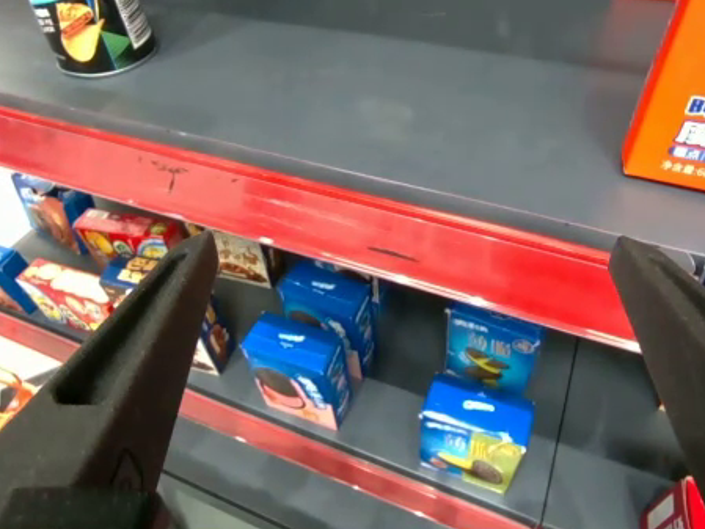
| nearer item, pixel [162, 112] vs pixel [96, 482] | pixel [96, 482] |
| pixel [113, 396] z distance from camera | 7.8 cm |
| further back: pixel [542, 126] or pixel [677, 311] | pixel [542, 126] |
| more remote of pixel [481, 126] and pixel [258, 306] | pixel [258, 306] |
